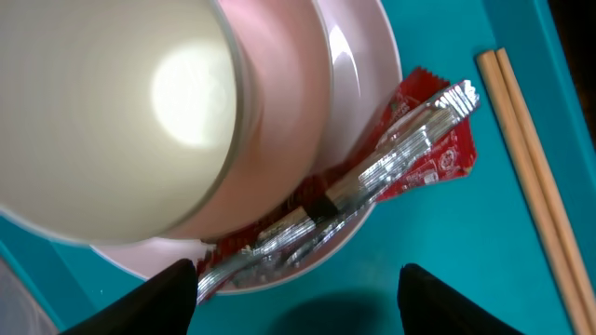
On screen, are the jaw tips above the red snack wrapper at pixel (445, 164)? no
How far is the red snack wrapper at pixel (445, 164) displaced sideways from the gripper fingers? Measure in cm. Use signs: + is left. -6.1
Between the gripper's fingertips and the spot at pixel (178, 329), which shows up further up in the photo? the gripper's fingertips
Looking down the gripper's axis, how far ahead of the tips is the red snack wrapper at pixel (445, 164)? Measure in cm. 4.1
